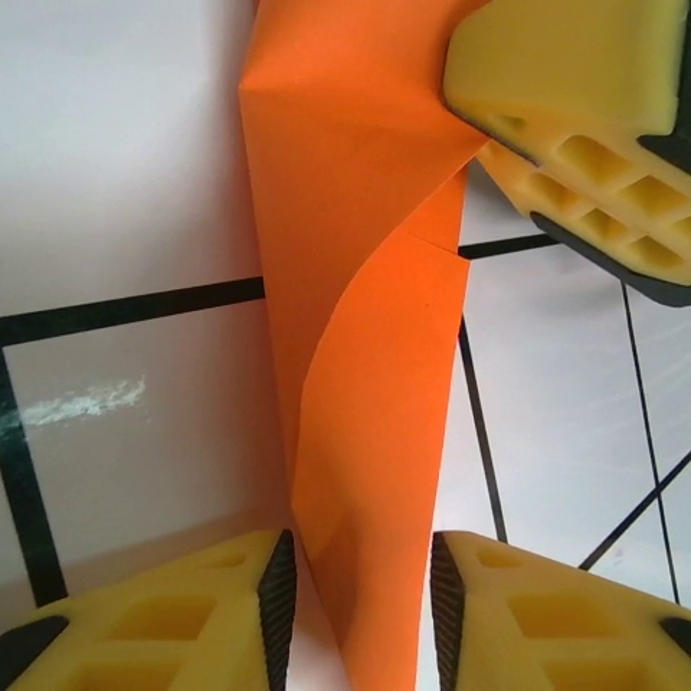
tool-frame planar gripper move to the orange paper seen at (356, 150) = left by 2 mm, then up by 59 mm
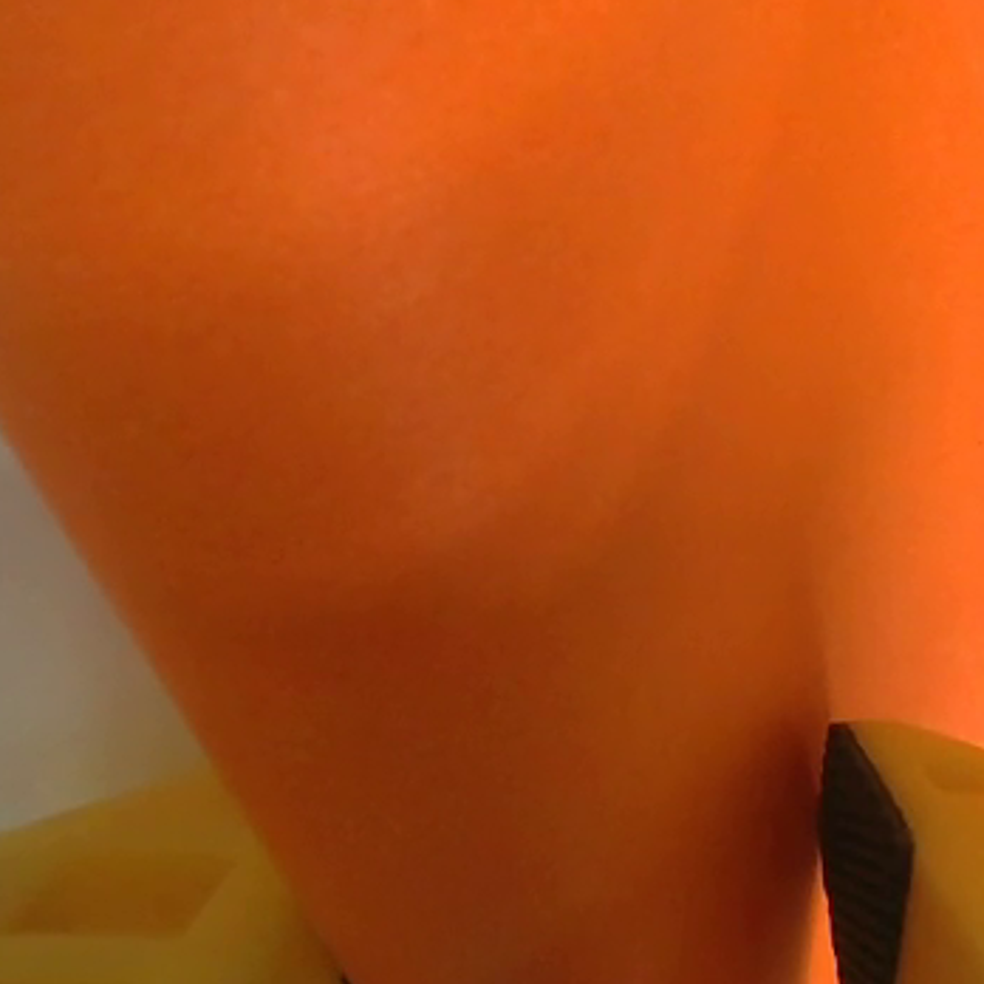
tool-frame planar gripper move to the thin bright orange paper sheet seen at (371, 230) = left by 16 mm, then up by 48 mm
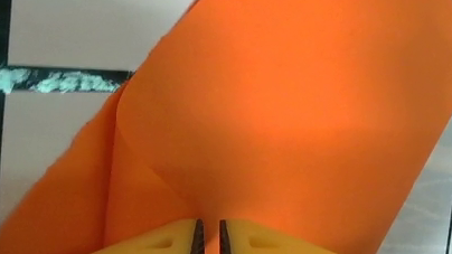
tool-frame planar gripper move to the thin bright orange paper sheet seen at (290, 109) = right by 18 mm, then up by 19 mm
